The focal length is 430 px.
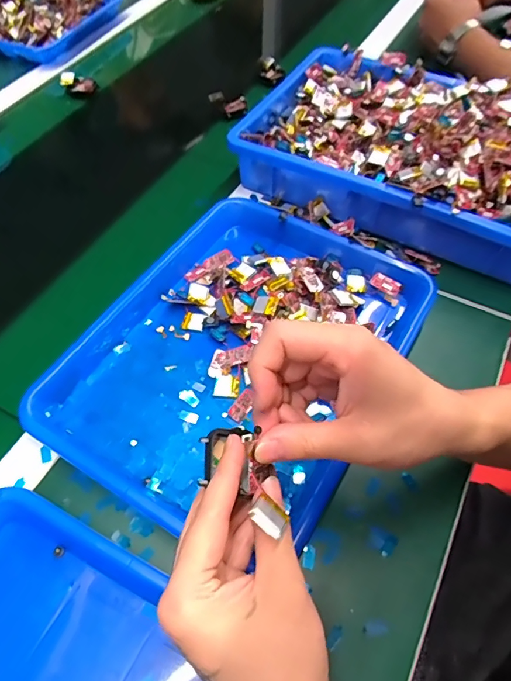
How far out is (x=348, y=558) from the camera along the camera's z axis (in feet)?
1.00

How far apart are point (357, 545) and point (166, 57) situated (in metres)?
1.45

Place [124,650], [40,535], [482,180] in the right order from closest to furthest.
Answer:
[124,650], [40,535], [482,180]

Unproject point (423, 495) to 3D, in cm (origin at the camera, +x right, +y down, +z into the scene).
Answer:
(12.7, 11.9, 32.4)

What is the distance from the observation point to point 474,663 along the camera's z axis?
343 millimetres

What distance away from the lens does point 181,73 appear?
1.38 m

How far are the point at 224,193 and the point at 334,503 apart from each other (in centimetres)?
57.6

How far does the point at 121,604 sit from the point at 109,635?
0.02 m

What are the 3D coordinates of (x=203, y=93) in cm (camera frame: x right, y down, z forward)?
(-16.5, -74.6, 140.8)

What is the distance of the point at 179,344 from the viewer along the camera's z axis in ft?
1.33

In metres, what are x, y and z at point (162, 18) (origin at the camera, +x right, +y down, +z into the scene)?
(-0.219, -0.733, 1.074)

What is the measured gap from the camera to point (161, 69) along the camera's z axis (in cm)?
138.6

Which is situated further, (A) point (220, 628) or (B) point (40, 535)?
(B) point (40, 535)

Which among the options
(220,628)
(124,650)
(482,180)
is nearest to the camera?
(220,628)

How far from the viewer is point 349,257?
1.527ft

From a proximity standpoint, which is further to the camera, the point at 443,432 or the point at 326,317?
the point at 326,317

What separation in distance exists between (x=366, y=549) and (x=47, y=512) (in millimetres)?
234

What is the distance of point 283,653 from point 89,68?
0.97 m

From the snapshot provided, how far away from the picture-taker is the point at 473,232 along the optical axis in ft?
1.43

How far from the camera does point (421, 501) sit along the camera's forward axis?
324 millimetres

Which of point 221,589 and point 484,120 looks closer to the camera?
point 221,589

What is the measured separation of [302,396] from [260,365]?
0.07 meters

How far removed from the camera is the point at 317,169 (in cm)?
47.2
